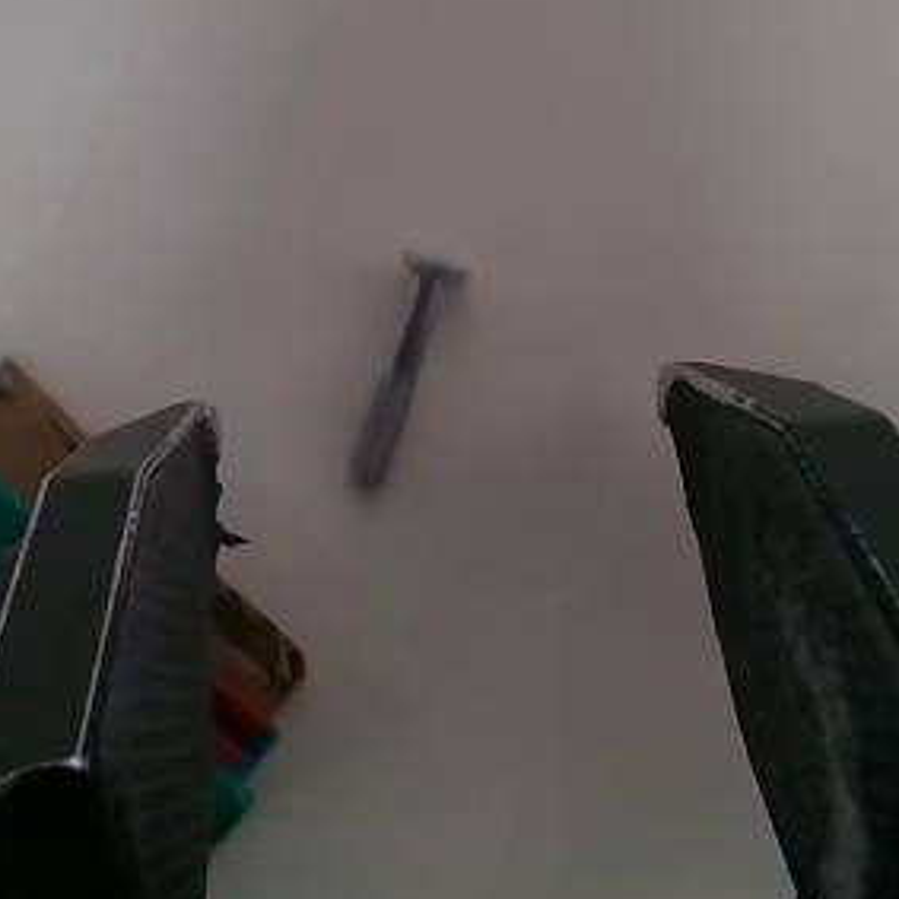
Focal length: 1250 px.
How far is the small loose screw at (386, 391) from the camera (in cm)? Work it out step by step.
True size ≈ 2.0 cm
Endpoints: (350, 481), (439, 260)
Size in the image = √((439 − 350)² + (481 − 260)²) = 238 px
Depth = focal length × true size / size in the image = 1250 × 2.0 / 238 = 10.5 cm
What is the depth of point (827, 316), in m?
0.098
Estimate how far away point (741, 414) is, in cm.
9.3
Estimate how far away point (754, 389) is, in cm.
9.9
